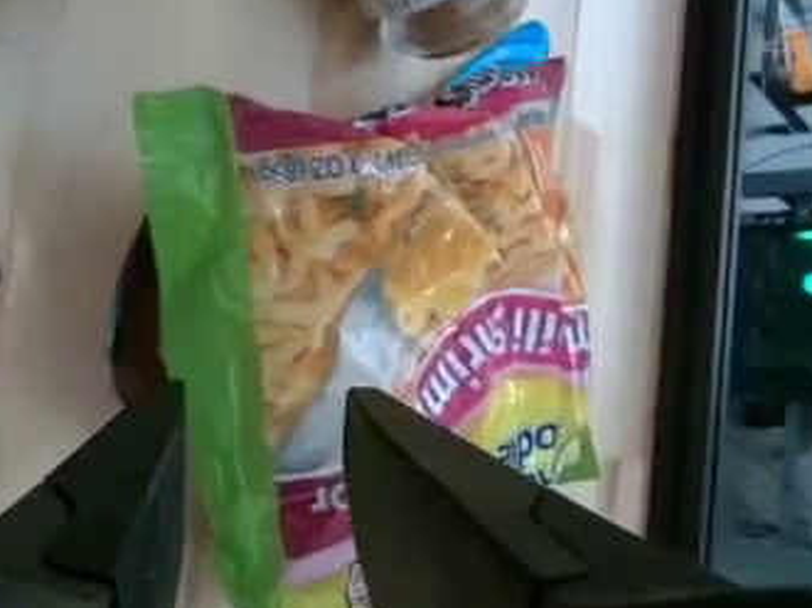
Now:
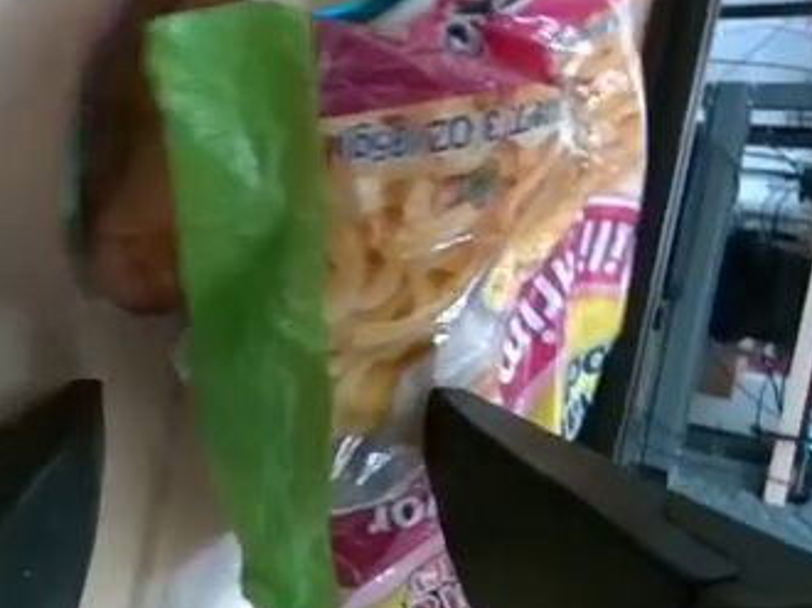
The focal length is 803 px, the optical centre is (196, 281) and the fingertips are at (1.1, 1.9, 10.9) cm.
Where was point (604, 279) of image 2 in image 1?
[541, 360]
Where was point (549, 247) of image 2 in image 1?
[469, 310]
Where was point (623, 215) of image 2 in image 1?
[559, 310]
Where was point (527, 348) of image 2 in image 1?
[455, 390]
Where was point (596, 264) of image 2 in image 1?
[531, 347]
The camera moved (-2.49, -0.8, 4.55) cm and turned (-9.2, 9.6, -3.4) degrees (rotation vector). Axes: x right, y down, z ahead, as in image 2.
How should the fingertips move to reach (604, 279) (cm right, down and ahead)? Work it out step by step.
Same point in image 1: (541, 360)
Lens distortion: small
Corrected for the turn = (541, 360) rotated by (9.2, -9.6, 3.4) degrees = (389, 245)
Disparity in x = 389 - 604 = -215 px
Pixels from centre = 389 - 196 = 193 px
Depth = (focal length * move right - pixels from centre * move ahead) / disparity = (803 * (-2.49) - 193 * 4.55) / (-215) = (-1999.47 - 878.15) / (-215) = -2877.62 / (-215) = 13.4 cm
Right of the camera = (x - centre x) * depth / focal length = (604 - 196) * 13.4 / 803 = 6.8 cm
Down from the camera = (y - centre y) * depth / focal length = (279 - 281) * 13.4 / 803 = 0.0 cm
Offset = (right, down, depth) - fingertips = (6.8, 0.0, 13.4) - (1.1, 1.9, 10.9) = (5.7, -1.9, 2.5) cm
Between the fingers? no
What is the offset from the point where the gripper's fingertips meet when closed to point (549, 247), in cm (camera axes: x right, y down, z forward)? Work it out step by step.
Same point in image 1: (469, 310)
Lens distortion: small
Corrected for the turn = (469, 310) rotated by (9.2, -9.6, 3.4) degrees = (328, 194)
Disparity in x = 328 - 549 = -221 px
Pixels from centre = 328 - 196 = 132 px
Depth = (focal length * move right - pixels from centre * move ahead) / disparity = (803 * (-2.49) - 132 * 4.55) / (-221) = (-1999.47 - 600.6) / (-221) = -2600.07 / (-221) = 11.8 cm
Right of the camera = (x - centre x) * depth / focal length = (549 - 196) * 11.8 / 803 = 5.2 cm
Down from the camera = (y - centre y) * depth / focal length = (247 - 281) * 11.8 / 803 = -0.5 cm
Offset = (right, down, depth) - fingertips = (5.2, -0.5, 11.8) - (1.1, 1.9, 10.9) = (4.1, -2.4, 0.9) cm
Between the fingers? no
